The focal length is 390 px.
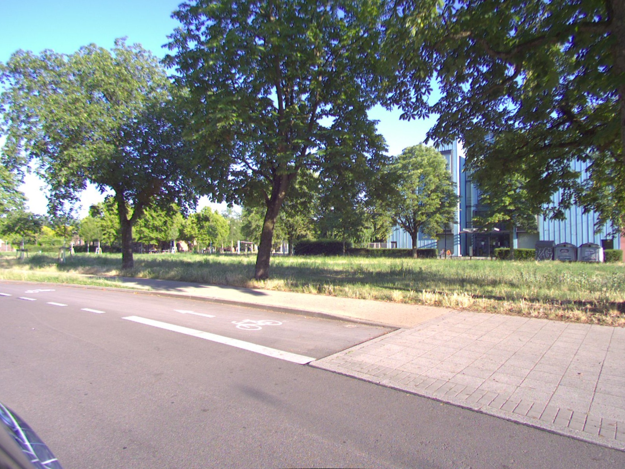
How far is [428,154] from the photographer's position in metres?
35.7

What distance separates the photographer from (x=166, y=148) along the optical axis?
21.7m

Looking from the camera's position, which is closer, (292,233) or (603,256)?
(603,256)

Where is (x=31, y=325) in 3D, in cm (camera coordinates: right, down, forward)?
(-524, 165, 749)

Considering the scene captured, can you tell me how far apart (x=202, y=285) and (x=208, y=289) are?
130cm

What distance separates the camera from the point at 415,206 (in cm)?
3439

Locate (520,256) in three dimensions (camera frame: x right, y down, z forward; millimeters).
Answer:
(19238, 1957, 35298)

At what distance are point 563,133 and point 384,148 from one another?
15.9 ft

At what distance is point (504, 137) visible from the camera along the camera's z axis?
9.76 metres

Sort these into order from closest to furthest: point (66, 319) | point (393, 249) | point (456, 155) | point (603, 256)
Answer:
1. point (66, 319)
2. point (603, 256)
3. point (393, 249)
4. point (456, 155)

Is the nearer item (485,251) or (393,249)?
(393,249)

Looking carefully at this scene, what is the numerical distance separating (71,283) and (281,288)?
866cm

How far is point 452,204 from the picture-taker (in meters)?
32.6

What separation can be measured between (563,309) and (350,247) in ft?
138

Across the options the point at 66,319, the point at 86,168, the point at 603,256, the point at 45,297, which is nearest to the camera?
the point at 66,319

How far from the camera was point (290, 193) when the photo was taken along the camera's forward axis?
49.2 ft

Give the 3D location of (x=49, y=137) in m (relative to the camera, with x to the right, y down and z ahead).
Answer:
(-12.68, -4.57, 19.32)

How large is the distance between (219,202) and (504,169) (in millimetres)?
9205

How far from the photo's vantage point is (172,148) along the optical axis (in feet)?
62.2

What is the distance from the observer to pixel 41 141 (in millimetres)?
16822

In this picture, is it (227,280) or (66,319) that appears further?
(227,280)

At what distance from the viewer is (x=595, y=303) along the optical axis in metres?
6.91

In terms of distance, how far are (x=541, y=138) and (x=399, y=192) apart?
4.56 meters
